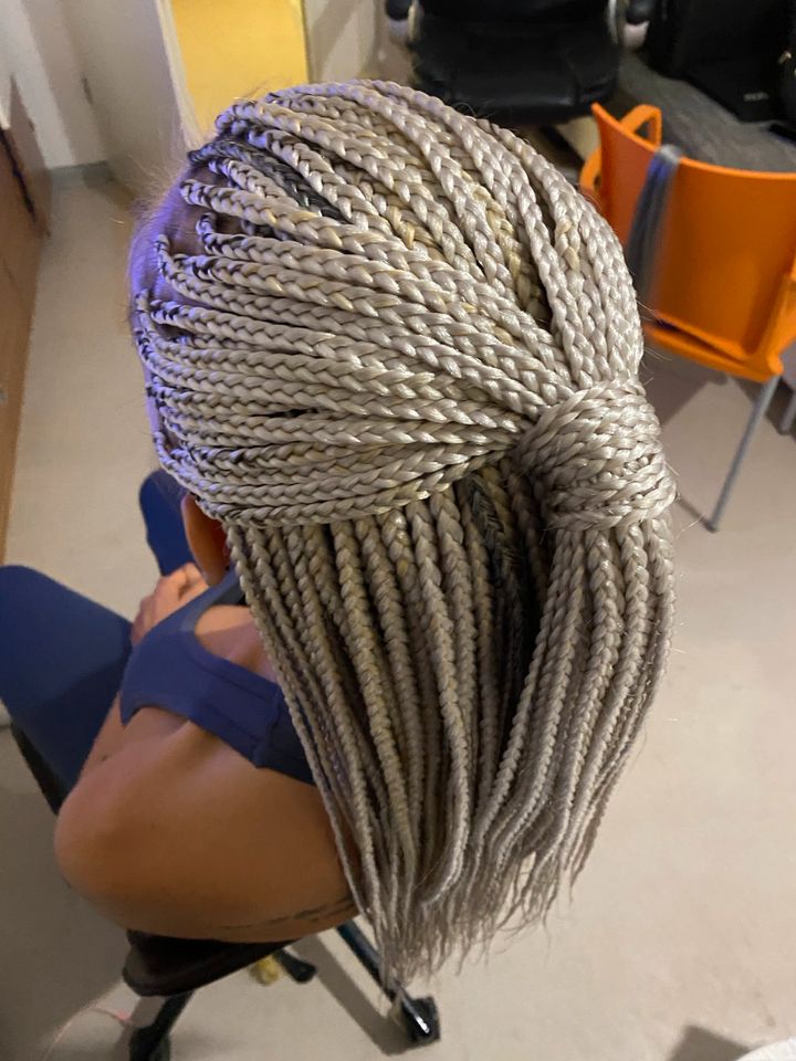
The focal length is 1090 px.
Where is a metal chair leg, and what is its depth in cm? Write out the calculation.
Pixel: (743, 449)
Edge pixels: (711, 529), (773, 376)
Apparent size = √((773 - 711)² + (529 - 376)²) = 165 px
True size ≈ 24.0 cm
Distance = focal length · true size / apparent size = 1090 · 24.0 / 165 = 158.5 cm
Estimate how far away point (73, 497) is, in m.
1.799
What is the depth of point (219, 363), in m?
0.619
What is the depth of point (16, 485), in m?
1.831
